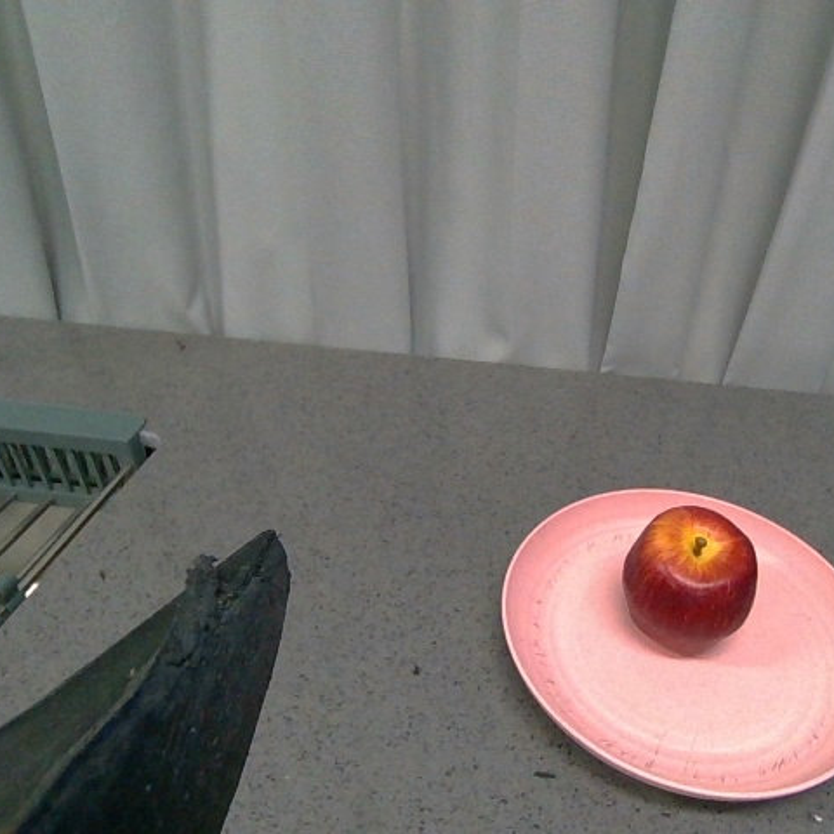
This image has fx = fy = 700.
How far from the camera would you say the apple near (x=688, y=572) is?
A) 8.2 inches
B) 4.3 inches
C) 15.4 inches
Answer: C
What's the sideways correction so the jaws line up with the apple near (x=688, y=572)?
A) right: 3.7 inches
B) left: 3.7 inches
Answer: A
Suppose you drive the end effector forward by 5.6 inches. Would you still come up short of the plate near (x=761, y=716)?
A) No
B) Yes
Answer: B
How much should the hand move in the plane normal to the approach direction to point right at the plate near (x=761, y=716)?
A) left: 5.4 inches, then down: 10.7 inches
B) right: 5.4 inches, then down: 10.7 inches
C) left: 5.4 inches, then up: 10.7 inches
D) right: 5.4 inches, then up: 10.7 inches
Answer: B
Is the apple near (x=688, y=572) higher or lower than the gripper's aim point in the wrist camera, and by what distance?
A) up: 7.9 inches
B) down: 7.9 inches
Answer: B
